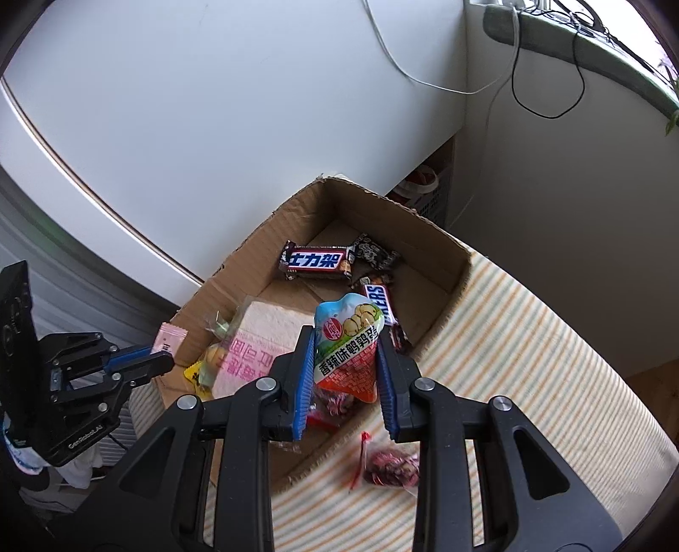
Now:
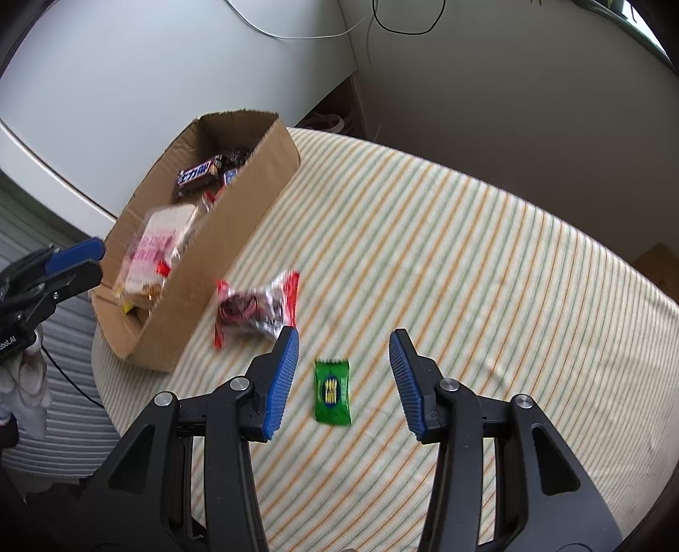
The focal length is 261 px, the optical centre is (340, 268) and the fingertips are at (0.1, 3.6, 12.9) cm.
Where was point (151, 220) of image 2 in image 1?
[248, 314]
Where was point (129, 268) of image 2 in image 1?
[215, 377]
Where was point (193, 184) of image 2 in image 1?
[311, 273]
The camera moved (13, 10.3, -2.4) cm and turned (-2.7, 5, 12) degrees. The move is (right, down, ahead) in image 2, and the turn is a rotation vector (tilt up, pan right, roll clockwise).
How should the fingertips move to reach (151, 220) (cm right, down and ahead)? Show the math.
In image 1: (248, 314)
Lens distortion: too large to triangulate
Depth by eye ≈ 23.8 cm
Right of the camera ≈ -21.8 cm
Down from the camera ≈ -5.6 cm
From the fingertips = (right, down, depth) - fingertips = (-21.8, -5.6, 23.8) - (0.1, 3.6, 12.9) = (-21.9, -9.2, 10.9) cm
Between the fingers? no
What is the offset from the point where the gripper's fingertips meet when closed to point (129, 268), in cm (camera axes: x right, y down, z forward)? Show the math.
In image 1: (215, 377)
Lens distortion: too large to triangulate
Depth by eye ≈ 21.6 cm
Right of the camera ≈ -23.2 cm
Down from the camera ≈ 0.0 cm
From the fingertips = (right, down, depth) - fingertips = (-23.2, 0.0, 21.6) - (0.1, 3.6, 12.9) = (-23.3, -3.6, 8.7) cm
Between the fingers? no
